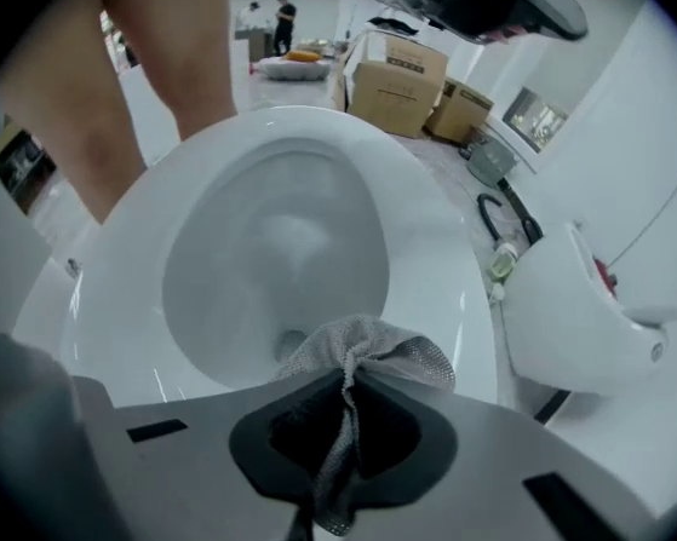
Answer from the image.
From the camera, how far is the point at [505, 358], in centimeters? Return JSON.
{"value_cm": 58.1}
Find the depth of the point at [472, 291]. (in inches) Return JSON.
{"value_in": 5.3}
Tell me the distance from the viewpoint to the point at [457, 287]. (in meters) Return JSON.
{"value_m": 0.140}
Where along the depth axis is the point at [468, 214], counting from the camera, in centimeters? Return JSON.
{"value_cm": 95.2}
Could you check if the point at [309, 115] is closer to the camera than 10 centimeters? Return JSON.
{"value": false}
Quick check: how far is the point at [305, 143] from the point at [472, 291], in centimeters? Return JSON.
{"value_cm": 29.8}
